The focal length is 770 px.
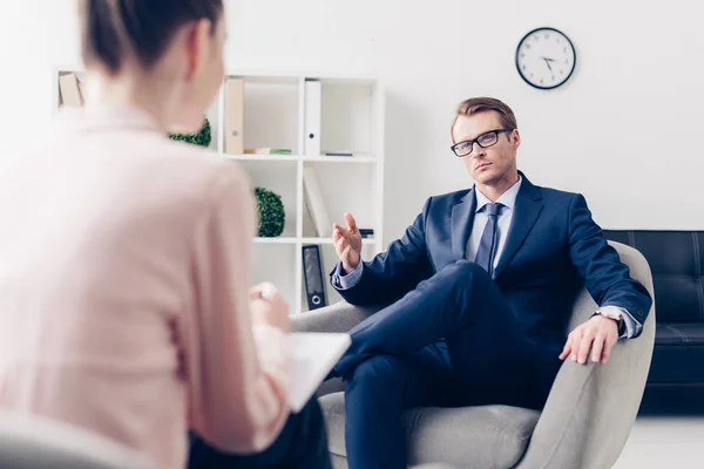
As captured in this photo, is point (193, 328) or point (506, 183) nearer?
point (193, 328)

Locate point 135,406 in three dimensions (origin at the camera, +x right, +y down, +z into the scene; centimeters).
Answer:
(-21, 16, 73)

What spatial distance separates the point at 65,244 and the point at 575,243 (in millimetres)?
1675

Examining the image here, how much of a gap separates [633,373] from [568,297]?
43 cm

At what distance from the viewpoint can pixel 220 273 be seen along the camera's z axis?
76 cm

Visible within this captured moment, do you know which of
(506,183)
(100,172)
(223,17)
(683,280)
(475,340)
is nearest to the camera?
(100,172)

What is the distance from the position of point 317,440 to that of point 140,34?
24.3 inches

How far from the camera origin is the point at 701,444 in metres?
2.88

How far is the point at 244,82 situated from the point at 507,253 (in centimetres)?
192

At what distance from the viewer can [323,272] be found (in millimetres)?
3523

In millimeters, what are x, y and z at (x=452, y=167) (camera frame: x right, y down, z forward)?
(493, -332, 3762)

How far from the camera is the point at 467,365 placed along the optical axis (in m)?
1.90

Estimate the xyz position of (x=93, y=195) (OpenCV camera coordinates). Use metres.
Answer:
(-0.25, -0.04, 0.73)

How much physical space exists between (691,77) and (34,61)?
3.23 metres

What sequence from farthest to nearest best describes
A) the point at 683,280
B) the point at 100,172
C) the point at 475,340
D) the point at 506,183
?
the point at 683,280
the point at 506,183
the point at 475,340
the point at 100,172

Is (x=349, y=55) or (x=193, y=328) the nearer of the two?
(x=193, y=328)

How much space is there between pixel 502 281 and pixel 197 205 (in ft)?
5.22

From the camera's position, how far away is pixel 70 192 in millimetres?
738

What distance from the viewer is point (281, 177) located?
3.75 metres

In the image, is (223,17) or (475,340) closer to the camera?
(223,17)

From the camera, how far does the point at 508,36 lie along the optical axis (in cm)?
378

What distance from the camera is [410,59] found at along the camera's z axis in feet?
12.3

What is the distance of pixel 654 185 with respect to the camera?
12.6 feet
